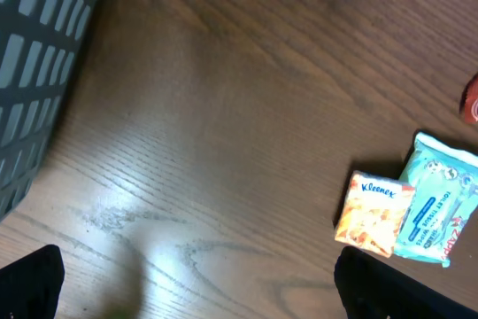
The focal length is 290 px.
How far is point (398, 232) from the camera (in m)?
0.295
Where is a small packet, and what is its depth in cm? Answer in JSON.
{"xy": [379, 196], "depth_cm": 28.1}
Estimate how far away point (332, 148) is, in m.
0.299
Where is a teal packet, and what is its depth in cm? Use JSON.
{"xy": [440, 172], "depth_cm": 28.2}
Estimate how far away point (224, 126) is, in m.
0.290
